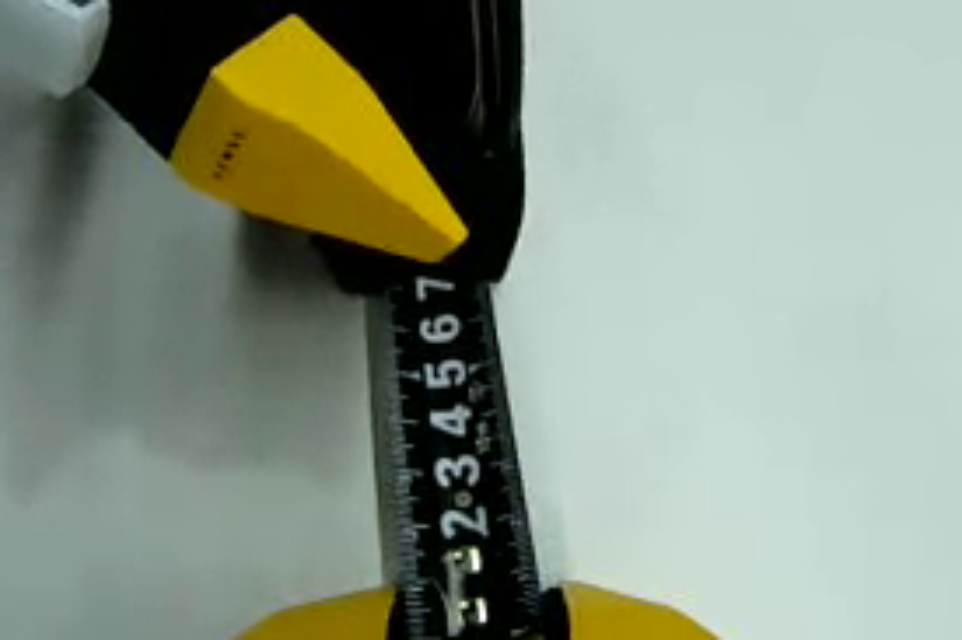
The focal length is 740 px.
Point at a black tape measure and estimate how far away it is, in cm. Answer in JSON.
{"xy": [463, 571], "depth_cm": 11.2}
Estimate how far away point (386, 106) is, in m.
0.136
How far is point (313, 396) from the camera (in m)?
0.151
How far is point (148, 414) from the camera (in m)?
0.148
